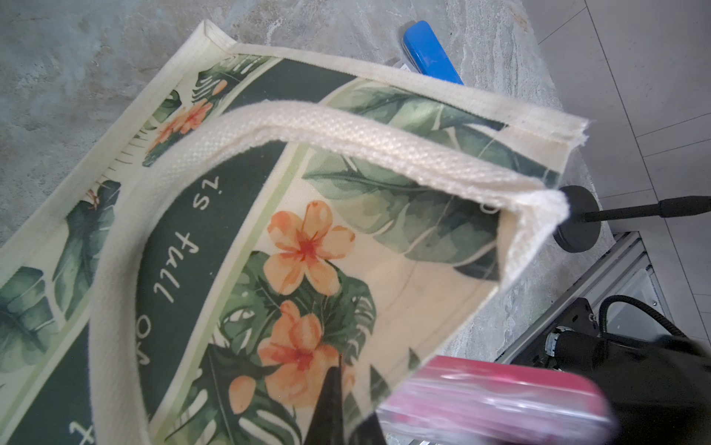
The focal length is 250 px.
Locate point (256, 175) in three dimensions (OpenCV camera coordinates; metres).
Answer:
(-0.050, -0.029, 0.138)

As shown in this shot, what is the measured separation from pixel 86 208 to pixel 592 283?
0.73 meters

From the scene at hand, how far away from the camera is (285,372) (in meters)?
0.10

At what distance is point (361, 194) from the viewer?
0.12m

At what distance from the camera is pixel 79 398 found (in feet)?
0.45

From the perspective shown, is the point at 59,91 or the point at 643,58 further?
the point at 643,58

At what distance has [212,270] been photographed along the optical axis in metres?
0.13

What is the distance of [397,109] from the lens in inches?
5.07

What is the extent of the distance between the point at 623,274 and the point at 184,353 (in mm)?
724

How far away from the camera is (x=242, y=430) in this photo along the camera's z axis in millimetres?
101

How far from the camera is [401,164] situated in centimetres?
10.7

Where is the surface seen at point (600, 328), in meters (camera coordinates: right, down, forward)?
(0.441, 0.158, 0.432)

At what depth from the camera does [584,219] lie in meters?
0.45

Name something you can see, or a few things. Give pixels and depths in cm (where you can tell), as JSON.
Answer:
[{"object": "canvas bag", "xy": [308, 250], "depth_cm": 12.2}, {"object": "pink case", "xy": [491, 401]}]

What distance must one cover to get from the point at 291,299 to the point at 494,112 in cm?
12.5

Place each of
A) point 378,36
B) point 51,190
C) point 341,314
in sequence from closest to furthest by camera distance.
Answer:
point 341,314 → point 51,190 → point 378,36

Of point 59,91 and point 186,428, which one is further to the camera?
point 59,91

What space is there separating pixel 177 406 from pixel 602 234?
27.32 inches
